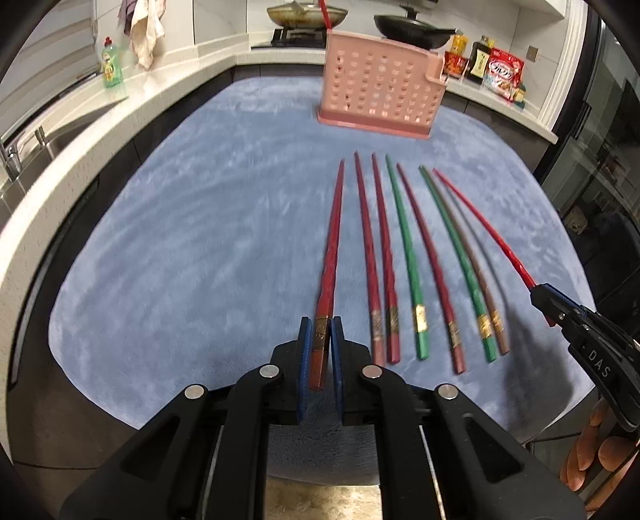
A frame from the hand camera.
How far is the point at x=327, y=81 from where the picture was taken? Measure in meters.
About 0.277 m.
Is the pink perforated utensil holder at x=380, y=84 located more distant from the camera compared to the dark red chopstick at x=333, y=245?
Yes.
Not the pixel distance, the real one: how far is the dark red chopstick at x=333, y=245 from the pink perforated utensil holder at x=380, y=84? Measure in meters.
About 0.254 m.
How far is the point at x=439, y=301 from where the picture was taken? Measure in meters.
About 0.177 m.
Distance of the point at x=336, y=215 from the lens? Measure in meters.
About 0.215 m.
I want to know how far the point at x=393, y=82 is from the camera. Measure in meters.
About 0.266 m.
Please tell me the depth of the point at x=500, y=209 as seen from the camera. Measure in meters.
About 0.262 m.
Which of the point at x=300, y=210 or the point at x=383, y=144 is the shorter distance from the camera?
The point at x=300, y=210.
